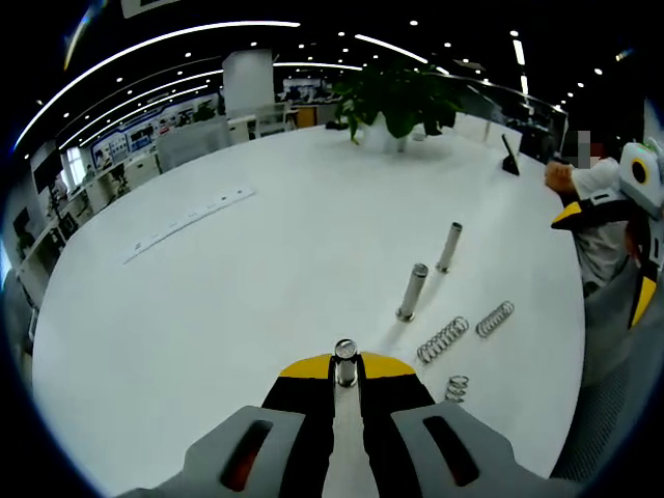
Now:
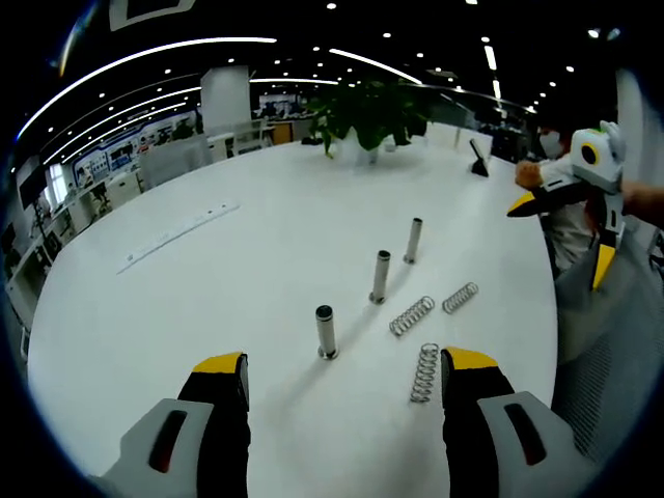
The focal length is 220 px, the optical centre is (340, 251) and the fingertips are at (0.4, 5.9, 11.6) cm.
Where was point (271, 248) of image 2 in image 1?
[288, 243]
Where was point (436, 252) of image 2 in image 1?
[468, 260]
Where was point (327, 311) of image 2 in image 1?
[349, 346]
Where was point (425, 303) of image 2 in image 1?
[459, 325]
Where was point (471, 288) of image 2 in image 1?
[507, 308]
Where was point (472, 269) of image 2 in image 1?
[505, 284]
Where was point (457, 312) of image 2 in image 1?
[490, 336]
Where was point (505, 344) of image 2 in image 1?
[535, 377]
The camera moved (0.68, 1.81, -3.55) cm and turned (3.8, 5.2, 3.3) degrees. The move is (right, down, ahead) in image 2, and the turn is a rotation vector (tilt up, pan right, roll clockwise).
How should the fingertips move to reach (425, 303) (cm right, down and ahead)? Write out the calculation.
In image 1: (459, 325)
Lens distortion: too large to triangulate
Depth by eye: about 21.4 cm
Right of the camera: about 8.9 cm
Down from the camera: about 5.4 cm
Offset = (right, down, depth) - fingertips = (8.9, 5.4, 21.4) - (0.4, 5.9, 11.6) = (8.5, -0.5, 9.8) cm
Is that point where the fingertips would close? no
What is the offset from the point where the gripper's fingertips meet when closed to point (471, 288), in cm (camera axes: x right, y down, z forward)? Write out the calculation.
In image 1: (507, 308)
Lens distortion: too large to triangulate
Depth by eye: about 21.7 cm
Right of the camera: about 14.9 cm
Down from the camera: about 4.2 cm
Offset = (right, down, depth) - fingertips = (14.9, 4.2, 21.7) - (0.4, 5.9, 11.6) = (14.5, -1.7, 10.1) cm
Is that point where the fingertips would close? no
